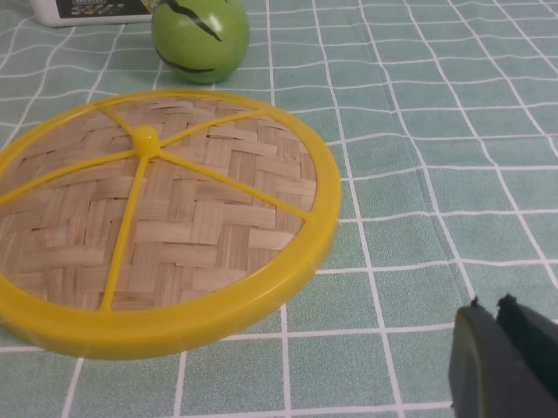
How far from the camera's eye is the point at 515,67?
443mm

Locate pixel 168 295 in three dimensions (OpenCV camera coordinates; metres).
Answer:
(-0.052, 0.041, 0.248)

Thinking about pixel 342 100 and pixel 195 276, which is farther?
pixel 342 100

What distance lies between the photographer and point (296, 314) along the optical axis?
264 mm

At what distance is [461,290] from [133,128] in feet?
0.71

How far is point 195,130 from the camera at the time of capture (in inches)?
12.99

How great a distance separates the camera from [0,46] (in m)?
0.50

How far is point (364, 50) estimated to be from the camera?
47.5 cm

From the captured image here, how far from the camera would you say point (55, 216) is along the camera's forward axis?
0.28 m

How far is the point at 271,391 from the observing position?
234 millimetres

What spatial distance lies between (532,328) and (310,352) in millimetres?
162

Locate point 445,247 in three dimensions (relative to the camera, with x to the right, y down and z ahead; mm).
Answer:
(93, 22, 293)

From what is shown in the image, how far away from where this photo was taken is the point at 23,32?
521 mm

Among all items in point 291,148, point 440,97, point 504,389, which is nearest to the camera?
point 504,389

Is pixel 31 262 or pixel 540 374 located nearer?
pixel 540 374

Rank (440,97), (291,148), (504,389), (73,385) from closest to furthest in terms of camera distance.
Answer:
1. (504,389)
2. (73,385)
3. (291,148)
4. (440,97)

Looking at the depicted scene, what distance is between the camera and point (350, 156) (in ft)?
1.18

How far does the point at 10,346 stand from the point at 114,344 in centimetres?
5.9

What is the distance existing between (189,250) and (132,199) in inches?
1.88

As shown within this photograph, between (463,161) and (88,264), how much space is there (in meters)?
0.24

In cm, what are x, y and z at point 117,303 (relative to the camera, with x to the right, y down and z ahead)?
(-7.5, 4.4, 24.6)

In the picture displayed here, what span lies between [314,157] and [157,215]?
105 mm

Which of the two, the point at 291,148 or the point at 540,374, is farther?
the point at 291,148
